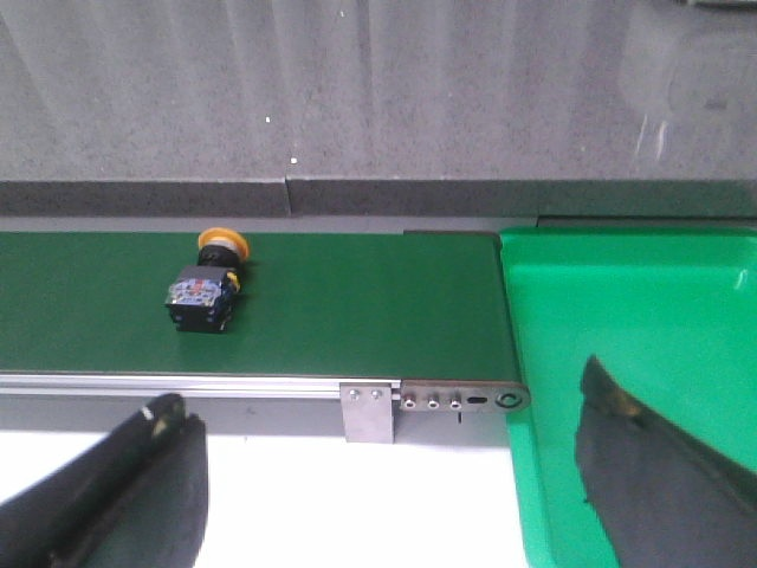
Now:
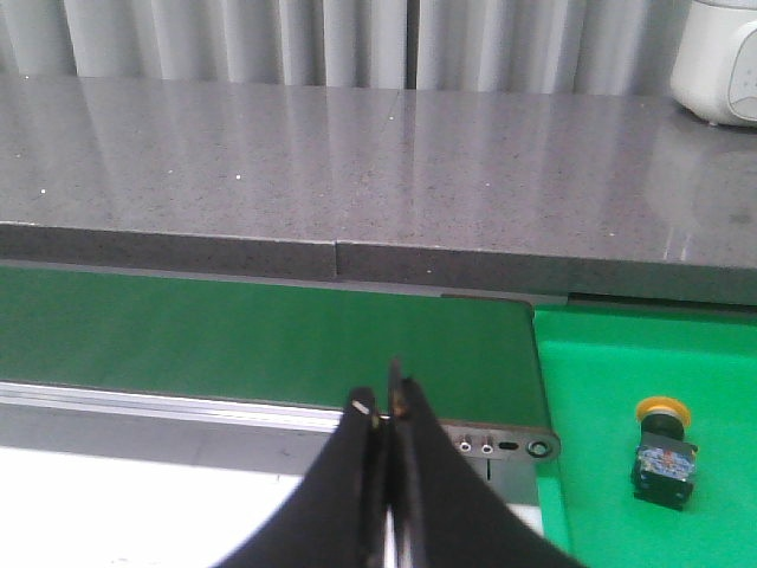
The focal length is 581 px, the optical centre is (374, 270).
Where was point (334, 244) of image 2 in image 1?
[284, 181]
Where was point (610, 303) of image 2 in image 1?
[581, 223]
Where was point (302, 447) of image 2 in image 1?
[268, 405]
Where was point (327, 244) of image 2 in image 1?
[276, 182]
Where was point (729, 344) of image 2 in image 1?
[701, 257]
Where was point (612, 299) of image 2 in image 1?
[582, 219]
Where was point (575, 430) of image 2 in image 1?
[545, 362]
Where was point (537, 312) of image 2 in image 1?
[505, 239]
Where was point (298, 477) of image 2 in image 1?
[267, 438]
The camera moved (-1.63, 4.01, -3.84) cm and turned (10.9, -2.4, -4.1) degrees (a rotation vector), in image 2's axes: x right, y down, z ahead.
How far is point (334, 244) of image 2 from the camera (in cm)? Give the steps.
Same point in image 1: (284, 181)
Lens distortion: small
Corrected for the turn = (284, 181) rotated by (-10.9, 2.4, 4.1) degrees = (312, 287)
Parallax in y = 287 - 244 = 43 px
Pixels from centre = 287 - 270 = 17 px
Depth = (focal length * move down - pixels from centre * move ahead) / parallax = (581 * 4.01 - 17 * (-3.84)) / 43 = (2329.81 - (-65.28)) / 43 = 2395.09 / 43 = 55.7 cm
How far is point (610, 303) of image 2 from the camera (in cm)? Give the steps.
Same point in image 1: (581, 223)
Lens distortion: small
Corrected for the turn = (581, 223) rotated by (-10.9, 2.4, 4.1) degrees = (609, 350)
Parallax in y = 350 - 303 = 47 px
Pixels from centre = 350 - 270 = 80 px
Depth = (focal length * move down - pixels from centre * move ahead) / parallax = (581 * 4.01 - 80 * (-3.84)) / 47 = (2329.81 - (-307.2)) / 47 = 2637.01 / 47 = 56.1 cm
